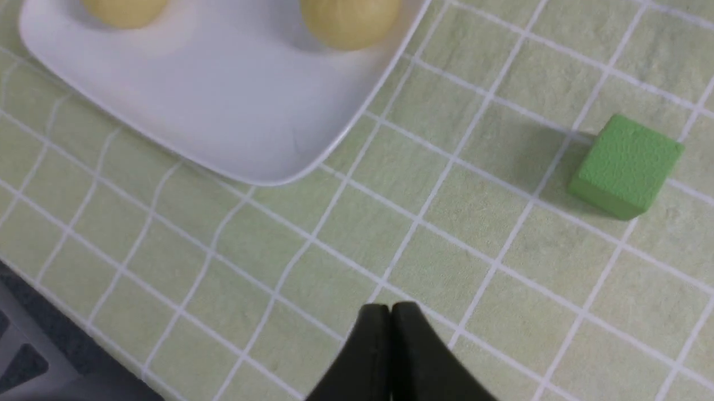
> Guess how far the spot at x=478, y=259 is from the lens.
0.276 m
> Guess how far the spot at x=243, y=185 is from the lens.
0.314 m
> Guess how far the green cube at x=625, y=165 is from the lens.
0.234 m
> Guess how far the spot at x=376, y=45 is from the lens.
0.302 m
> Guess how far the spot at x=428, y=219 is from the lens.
0.285 m
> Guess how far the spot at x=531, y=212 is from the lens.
0.273 m
